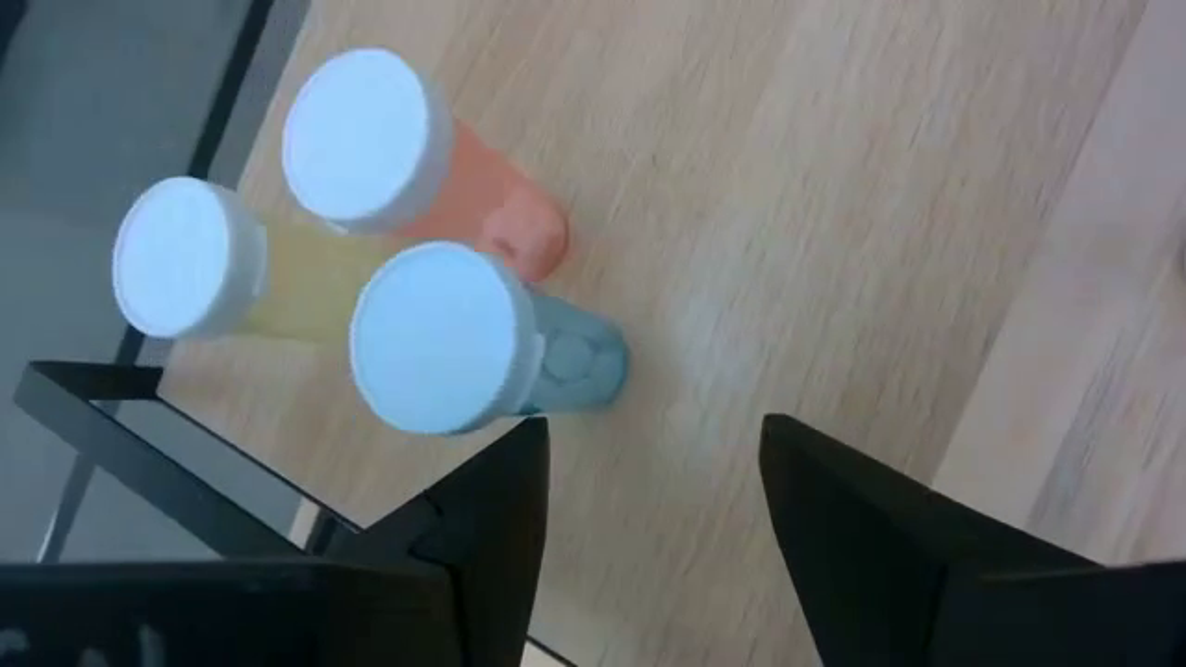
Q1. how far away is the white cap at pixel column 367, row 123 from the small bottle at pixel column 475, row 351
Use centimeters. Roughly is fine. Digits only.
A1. 4

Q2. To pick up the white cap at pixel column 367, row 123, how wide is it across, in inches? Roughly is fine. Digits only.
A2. 1

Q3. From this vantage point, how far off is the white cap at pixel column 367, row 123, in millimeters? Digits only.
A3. 86

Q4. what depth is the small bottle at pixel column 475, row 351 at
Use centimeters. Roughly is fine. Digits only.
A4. 8

